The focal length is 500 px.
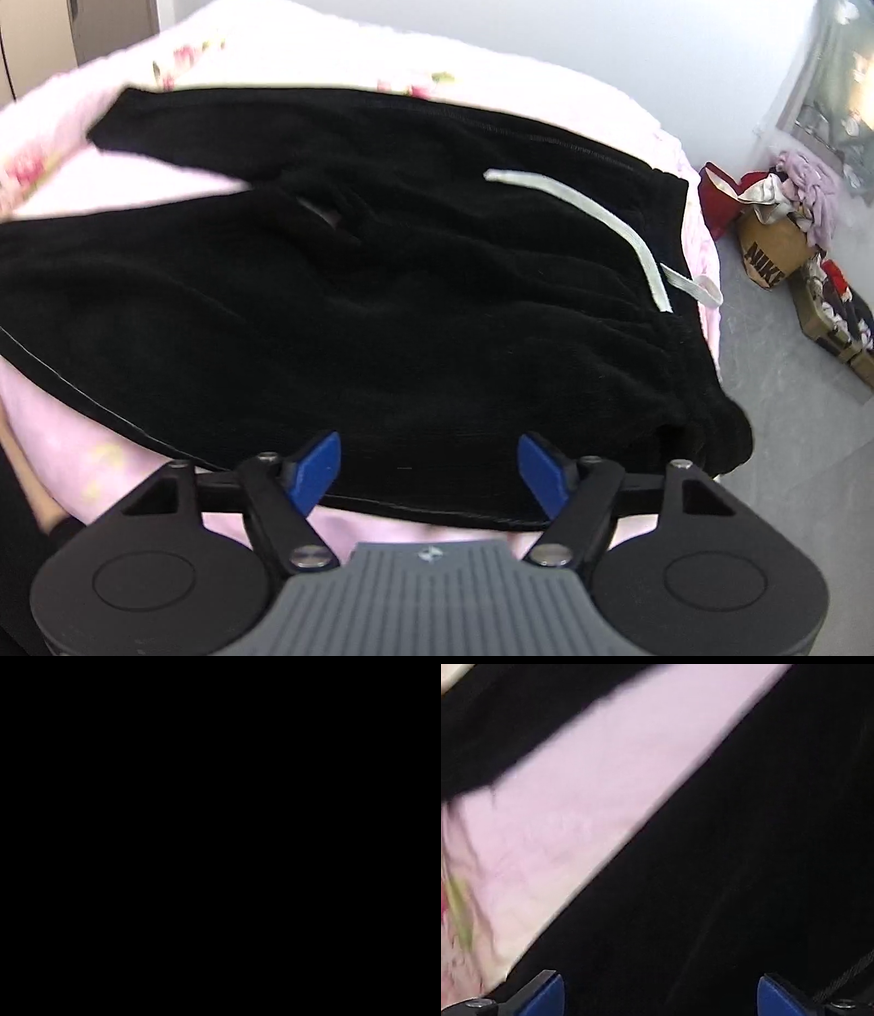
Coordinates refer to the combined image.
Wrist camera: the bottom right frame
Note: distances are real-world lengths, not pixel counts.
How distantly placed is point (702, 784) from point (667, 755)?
7.6 centimetres

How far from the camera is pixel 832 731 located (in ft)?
1.074

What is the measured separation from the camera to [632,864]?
1.123 feet

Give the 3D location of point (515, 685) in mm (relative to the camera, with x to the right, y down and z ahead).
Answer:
(-158, -175, 532)

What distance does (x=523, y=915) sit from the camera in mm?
403

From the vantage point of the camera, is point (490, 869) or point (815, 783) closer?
point (815, 783)

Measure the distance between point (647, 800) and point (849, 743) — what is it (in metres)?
0.160

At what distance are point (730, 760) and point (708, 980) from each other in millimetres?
148

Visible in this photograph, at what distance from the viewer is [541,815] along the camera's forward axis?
44.6 centimetres

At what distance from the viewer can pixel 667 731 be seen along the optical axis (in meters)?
0.419

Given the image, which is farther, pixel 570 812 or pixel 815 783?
pixel 570 812

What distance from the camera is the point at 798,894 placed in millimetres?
291

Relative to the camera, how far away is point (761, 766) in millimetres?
333

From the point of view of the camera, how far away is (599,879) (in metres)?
0.343

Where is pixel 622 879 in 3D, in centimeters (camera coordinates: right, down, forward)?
(-2.4, 2.7, 34.2)

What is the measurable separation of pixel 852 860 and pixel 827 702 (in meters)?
0.120
